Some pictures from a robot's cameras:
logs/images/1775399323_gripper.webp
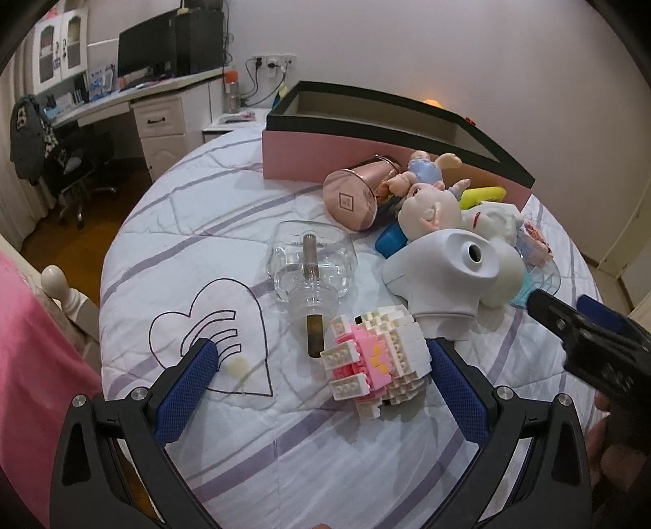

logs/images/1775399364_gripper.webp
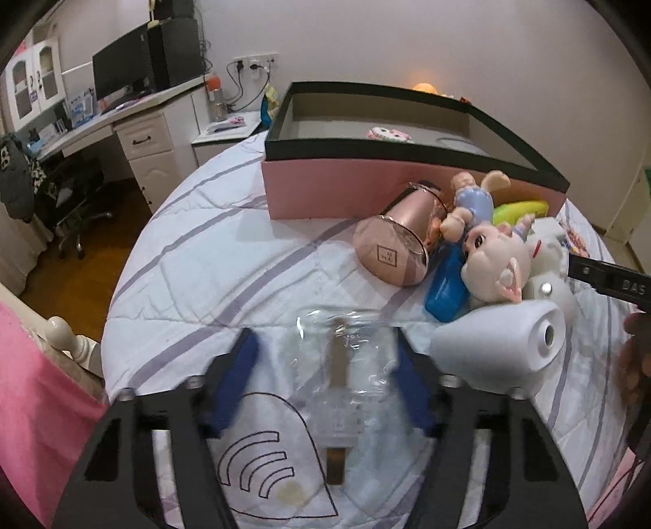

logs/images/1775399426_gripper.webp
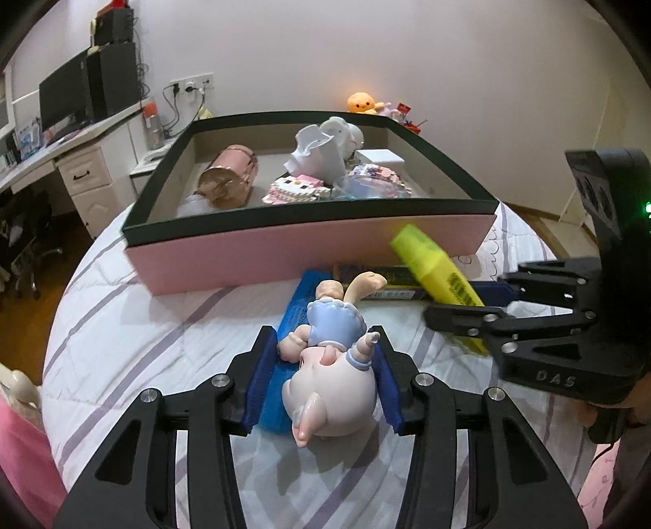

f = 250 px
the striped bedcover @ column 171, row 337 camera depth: 5.0 inches
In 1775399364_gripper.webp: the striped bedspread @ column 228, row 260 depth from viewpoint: 5.7 inches
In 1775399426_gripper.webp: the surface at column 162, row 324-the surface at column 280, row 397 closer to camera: The surface at column 280, row 397
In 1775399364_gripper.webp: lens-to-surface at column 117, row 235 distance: 46.3 inches
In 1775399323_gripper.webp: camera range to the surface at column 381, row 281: 5.6 inches
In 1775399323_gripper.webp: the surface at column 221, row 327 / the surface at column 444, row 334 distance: 4.2 inches
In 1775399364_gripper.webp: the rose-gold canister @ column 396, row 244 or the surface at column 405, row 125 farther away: The surface at column 405, row 125
